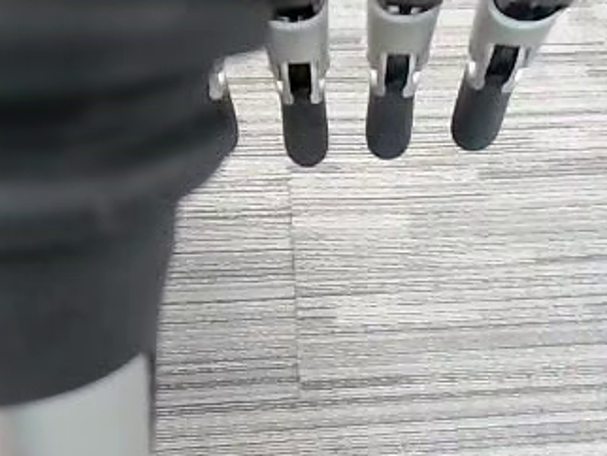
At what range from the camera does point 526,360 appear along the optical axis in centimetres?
56.5

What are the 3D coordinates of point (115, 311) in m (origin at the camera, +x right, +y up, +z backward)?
(-0.020, -0.009, -0.063)

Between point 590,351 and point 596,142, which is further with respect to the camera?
point 596,142

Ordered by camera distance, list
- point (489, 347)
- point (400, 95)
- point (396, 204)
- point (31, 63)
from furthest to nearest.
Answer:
point (396, 204) > point (489, 347) > point (400, 95) > point (31, 63)

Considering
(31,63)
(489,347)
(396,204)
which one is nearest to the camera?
(31,63)

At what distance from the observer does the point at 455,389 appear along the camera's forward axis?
0.545m

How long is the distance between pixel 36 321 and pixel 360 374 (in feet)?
1.672

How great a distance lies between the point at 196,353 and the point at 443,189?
316 mm

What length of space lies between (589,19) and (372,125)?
71.4 cm

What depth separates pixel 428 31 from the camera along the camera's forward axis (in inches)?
6.23

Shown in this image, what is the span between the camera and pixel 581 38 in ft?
2.548

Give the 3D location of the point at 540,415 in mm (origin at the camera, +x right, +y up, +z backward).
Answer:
(217, -173, -539)

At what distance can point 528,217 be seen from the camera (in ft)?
2.118

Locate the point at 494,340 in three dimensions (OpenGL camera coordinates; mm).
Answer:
(185, -109, -573)

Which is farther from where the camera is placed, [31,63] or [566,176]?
[566,176]

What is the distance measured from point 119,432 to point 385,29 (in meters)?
0.121

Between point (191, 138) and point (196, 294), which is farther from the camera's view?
point (196, 294)

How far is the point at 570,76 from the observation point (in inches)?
29.36

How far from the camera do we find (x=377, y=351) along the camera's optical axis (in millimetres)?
558

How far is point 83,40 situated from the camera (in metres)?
0.053

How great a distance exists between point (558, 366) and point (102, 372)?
577 millimetres

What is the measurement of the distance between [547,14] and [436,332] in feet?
1.536

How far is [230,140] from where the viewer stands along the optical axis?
7.0cm
